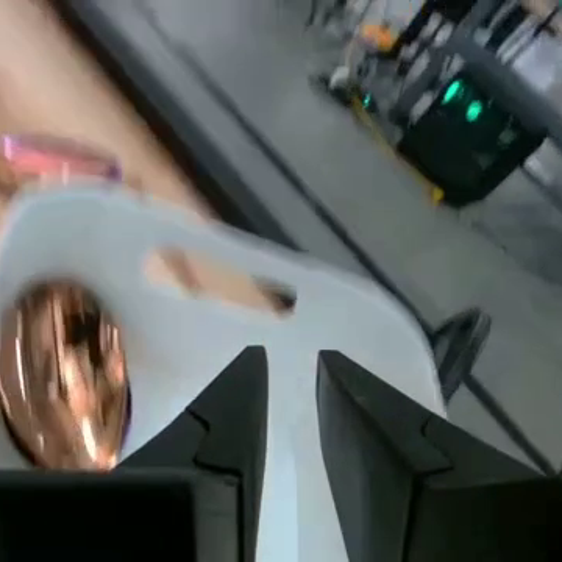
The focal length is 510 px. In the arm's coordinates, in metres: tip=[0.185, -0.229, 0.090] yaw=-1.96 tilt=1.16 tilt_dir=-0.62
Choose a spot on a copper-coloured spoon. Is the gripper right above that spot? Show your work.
Copper-coloured spoon: pixel (61, 375)
Spot straight below the gripper: (138, 518)
Gap right in the picture ≈ -0.042 m
Gap up in the picture ≈ 0.023 m
Picture right, in the arm's axes = (cos(yaw), sin(yaw)) = (cos(-1.96), sin(-1.96)) = (-0.379, -0.925)
Picture up, in the arm's axes = (-sin(yaw), cos(yaw)) = (0.925, -0.379)
Move = gap right × picture right + gap up × picture up = -0.042 × (-0.379, -0.925) + 0.023 × (0.925, -0.379) = (0.037, 0.030) m
Goal = tip + move = (0.185, -0.229) + (0.037, 0.030) = (0.222, -0.199) m
Distance to move = √(0.037² + 0.030²) = 0.048 m
Lined up (within 0.02 m)? 0.048 ≥ 0.02, so no
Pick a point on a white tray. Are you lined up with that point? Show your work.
White tray: pixel (85, 233)
Spot straight below the gripper: (138, 518)
Gap right in the picture ≈ -0.049 m
Gap up in the picture ≈ 0.056 m
Picture right, in the arm's axes = (cos(yaw), sin(yaw)) = (cos(-1.96), sin(-1.96)) = (-0.379, -0.925)
Picture up, in the arm's axes = (-sin(yaw), cos(yaw)) = (0.925, -0.379)
Move = gap right × picture right + gap up × picture up = -0.049 × (-0.379, -0.925) + 0.056 × (0.925, -0.379) = (0.070, 0.024) m
Goal = tip + move = (0.185, -0.229) + (0.070, 0.024) = (0.255, -0.205) m
Distance to move = √(0.070² + 0.024²) = 0.074 m
Lined up (within 0.02 m)? 0.074 ≥ 0.02, so no
